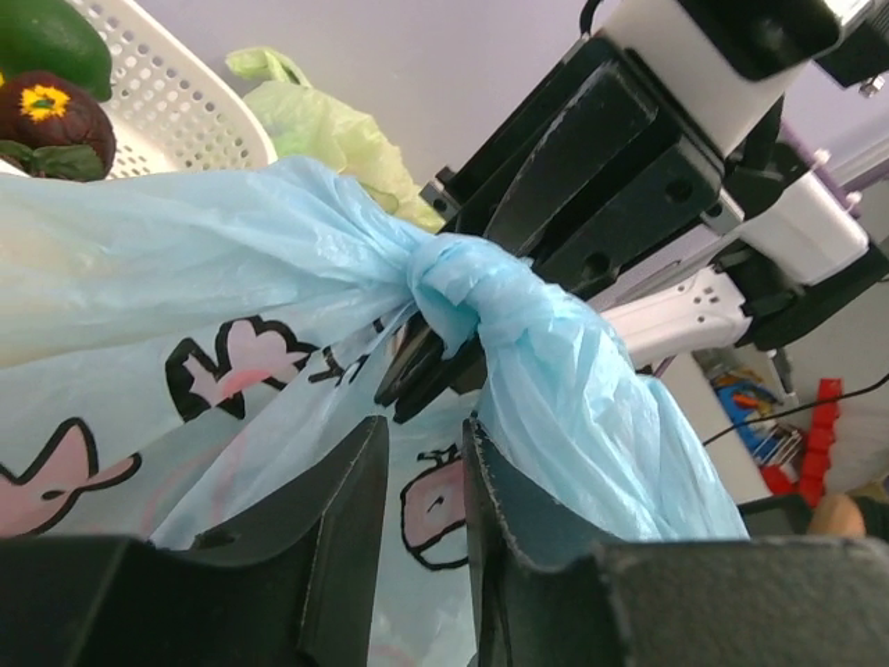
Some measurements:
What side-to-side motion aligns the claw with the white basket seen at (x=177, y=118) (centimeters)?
Left: 22.2 centimeters.
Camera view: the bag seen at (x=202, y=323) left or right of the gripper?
Left.
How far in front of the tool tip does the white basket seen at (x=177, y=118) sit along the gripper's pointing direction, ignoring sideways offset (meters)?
0.359 meters.
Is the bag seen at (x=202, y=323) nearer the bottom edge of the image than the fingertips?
No.
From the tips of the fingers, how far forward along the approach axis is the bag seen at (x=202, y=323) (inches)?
1.0 inches.
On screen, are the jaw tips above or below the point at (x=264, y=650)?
Above.
